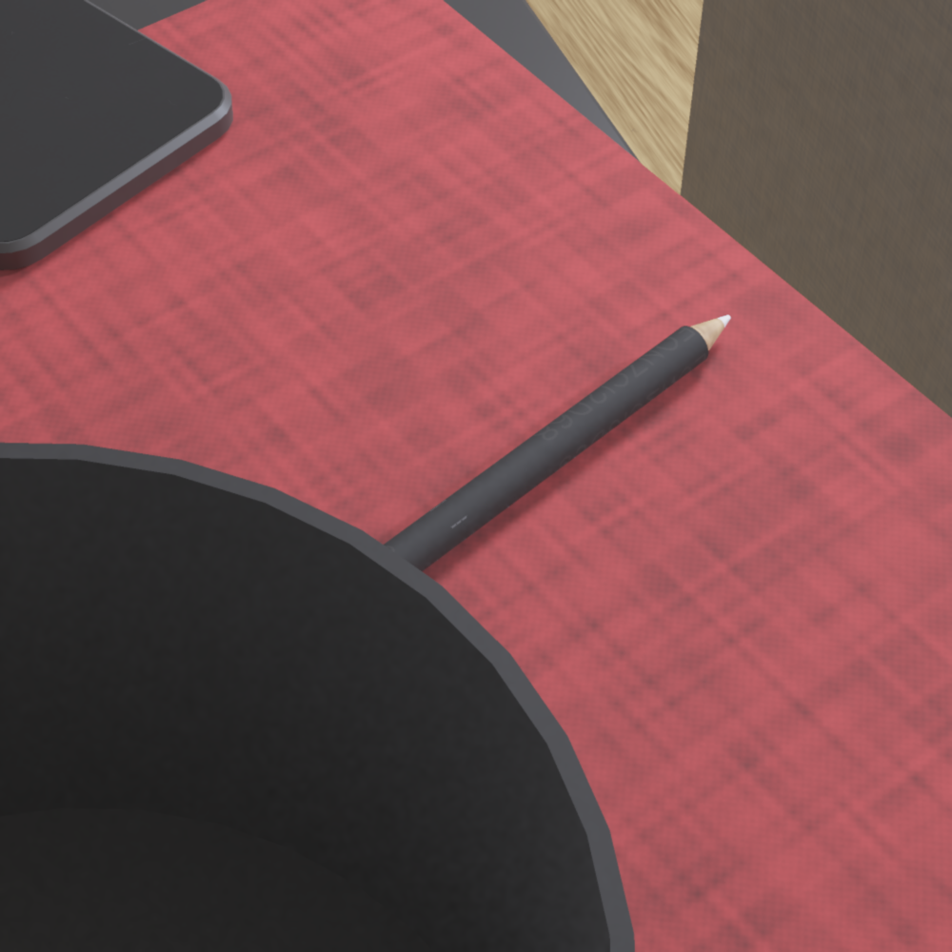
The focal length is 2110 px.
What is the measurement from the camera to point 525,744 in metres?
0.281

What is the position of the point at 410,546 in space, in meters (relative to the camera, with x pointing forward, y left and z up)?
(0.404, 0.013, -0.014)

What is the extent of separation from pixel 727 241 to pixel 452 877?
0.638ft

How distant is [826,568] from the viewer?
0.413m

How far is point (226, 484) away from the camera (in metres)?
0.301

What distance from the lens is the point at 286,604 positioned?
12.35 inches

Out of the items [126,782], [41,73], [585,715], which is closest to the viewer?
[126,782]

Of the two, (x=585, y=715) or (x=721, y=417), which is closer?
(x=585, y=715)

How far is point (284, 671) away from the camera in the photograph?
327 mm

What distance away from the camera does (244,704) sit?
13.32 inches

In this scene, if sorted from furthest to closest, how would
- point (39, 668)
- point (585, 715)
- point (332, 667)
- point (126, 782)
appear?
point (585, 715) → point (126, 782) → point (39, 668) → point (332, 667)

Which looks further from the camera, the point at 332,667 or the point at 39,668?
the point at 39,668

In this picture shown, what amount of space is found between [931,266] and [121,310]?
27.67 inches

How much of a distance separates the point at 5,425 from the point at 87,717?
0.340 ft

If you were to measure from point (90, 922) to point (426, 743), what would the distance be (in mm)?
81

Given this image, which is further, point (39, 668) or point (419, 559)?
point (419, 559)

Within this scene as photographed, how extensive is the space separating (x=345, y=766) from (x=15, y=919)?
2.63 inches

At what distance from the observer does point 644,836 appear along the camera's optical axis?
37.4 centimetres

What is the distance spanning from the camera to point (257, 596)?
0.316m

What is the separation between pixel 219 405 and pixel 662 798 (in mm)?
129

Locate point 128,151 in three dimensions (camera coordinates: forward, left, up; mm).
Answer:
(478, 79, 74)

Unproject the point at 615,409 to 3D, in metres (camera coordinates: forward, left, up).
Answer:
(0.430, -0.029, 0.014)

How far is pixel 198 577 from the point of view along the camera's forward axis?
318mm
